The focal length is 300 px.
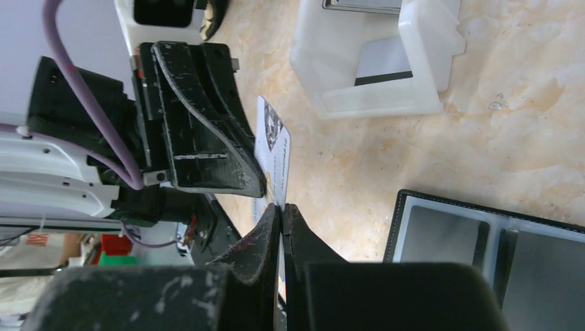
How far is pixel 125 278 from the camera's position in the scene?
0.033 m

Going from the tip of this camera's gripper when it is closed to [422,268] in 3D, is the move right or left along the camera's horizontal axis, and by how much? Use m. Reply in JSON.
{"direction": "right", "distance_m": 0.019}

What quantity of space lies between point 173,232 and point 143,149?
380 millimetres

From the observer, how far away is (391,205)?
0.837 ft

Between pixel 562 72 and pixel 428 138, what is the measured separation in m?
0.089

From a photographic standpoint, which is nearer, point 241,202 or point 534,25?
point 534,25

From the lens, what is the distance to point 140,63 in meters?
0.195

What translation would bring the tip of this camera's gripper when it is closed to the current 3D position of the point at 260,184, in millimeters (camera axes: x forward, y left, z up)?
(14, 14, 11)

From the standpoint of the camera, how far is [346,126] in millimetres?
310

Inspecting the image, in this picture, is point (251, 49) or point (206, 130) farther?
point (251, 49)

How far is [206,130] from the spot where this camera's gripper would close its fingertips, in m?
0.083

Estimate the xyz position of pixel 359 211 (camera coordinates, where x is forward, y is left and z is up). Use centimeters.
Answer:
(28.0, -6.2, -4.1)

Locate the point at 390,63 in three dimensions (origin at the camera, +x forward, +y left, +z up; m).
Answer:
(0.275, -0.091, 0.096)

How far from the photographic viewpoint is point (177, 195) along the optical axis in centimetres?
52.5

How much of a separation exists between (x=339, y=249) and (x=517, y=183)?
15.8 centimetres

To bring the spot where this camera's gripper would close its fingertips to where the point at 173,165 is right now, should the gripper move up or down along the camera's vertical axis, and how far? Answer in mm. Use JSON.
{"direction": "up", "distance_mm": 22}

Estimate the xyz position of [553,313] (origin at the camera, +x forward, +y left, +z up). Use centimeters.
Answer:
(15.7, -13.9, -7.8)

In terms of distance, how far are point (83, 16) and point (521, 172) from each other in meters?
0.754

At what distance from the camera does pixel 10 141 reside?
0.901ft

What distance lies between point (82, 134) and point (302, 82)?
198mm

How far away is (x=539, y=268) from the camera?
16.4 centimetres

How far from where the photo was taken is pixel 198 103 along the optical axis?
0.188 metres

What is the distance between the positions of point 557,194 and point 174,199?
0.503 meters

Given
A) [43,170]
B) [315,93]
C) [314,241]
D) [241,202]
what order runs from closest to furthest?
1. [314,241]
2. [315,93]
3. [43,170]
4. [241,202]

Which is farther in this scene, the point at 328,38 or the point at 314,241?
the point at 328,38

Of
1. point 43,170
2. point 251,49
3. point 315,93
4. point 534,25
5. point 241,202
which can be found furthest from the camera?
point 251,49

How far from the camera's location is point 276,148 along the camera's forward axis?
14.3 centimetres
